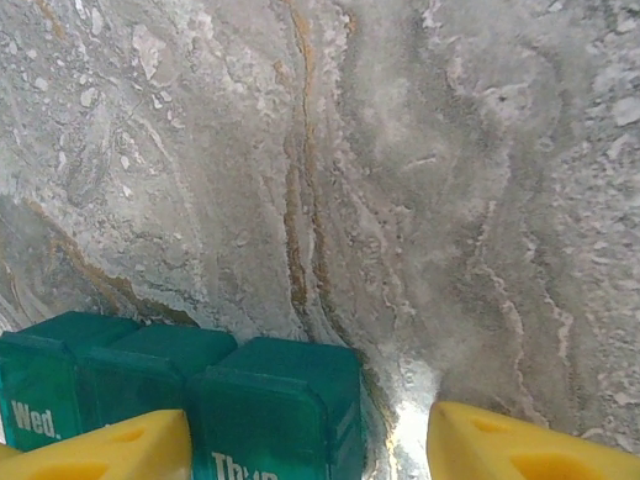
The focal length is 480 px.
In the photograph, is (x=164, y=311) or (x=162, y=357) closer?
(x=162, y=357)

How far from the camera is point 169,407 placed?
0.09 m

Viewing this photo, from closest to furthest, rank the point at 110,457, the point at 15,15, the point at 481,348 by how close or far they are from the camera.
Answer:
the point at 110,457
the point at 481,348
the point at 15,15

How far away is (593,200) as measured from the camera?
7.9 cm

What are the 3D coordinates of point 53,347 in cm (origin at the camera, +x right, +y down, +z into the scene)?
(-5.8, 2.3, 10.2)

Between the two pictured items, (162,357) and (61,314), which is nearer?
(162,357)

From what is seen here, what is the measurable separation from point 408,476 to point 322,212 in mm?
59

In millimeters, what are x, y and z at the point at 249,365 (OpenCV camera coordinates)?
(-13, 24, 90)

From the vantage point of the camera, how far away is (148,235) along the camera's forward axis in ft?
0.38

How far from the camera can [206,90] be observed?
0.10m

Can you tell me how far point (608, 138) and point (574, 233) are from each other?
1.6cm

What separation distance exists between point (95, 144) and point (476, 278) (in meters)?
0.09

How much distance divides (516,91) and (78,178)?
0.10 meters

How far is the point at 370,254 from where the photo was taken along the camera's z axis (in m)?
0.10

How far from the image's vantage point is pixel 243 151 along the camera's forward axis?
0.332 feet

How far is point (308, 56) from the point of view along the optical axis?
0.301ft

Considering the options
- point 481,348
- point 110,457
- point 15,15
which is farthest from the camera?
point 15,15

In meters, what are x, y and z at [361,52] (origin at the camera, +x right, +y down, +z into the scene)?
(0.008, -0.034, 0.088)

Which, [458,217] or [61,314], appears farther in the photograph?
[61,314]

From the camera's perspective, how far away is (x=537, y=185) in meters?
0.08

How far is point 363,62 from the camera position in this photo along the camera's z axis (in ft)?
0.29

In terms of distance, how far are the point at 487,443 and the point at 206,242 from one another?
0.229 ft
